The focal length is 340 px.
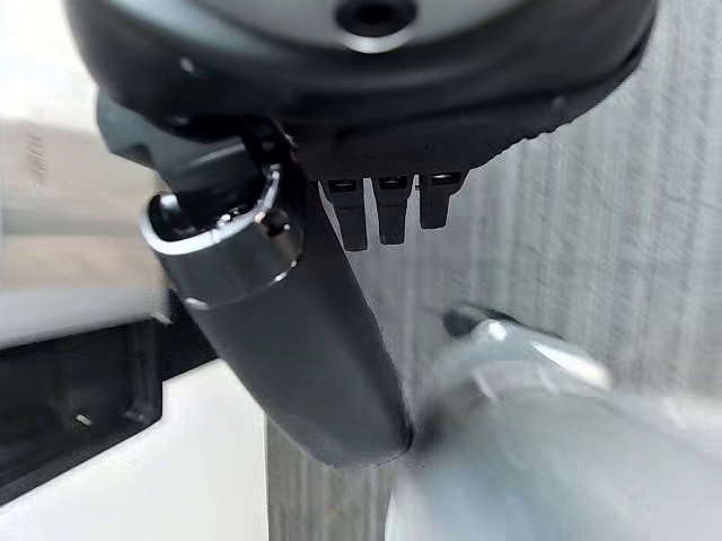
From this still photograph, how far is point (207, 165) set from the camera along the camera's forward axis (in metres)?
0.06

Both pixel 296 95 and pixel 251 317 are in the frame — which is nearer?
pixel 296 95

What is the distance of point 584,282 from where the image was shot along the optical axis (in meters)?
0.56

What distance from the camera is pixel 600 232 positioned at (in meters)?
0.55

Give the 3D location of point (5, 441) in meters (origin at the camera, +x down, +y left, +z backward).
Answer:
(0.125, 0.278, -0.260)

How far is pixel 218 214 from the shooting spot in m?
0.07

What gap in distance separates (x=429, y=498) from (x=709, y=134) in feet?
2.20

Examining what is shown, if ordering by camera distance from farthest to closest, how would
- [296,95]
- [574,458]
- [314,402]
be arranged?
[574,458] → [314,402] → [296,95]

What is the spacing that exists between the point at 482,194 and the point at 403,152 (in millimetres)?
583

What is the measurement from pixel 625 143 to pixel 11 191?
2.445ft

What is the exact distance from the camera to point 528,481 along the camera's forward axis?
148 mm

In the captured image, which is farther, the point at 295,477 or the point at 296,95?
the point at 295,477

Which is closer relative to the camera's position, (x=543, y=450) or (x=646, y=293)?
(x=543, y=450)

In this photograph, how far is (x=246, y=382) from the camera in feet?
0.29

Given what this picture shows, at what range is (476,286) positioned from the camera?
0.61 m

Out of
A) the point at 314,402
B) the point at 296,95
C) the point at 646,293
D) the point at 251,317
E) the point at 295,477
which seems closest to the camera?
the point at 296,95

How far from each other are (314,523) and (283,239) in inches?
36.85

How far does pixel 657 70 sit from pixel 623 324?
1.270 ft

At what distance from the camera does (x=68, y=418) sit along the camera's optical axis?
0.30m

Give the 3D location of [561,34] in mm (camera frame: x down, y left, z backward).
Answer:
(-33, -27, -45)

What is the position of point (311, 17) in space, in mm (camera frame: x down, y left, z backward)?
(-33, 6, -43)

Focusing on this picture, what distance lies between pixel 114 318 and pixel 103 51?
35.5cm

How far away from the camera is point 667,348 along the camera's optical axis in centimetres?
53.2
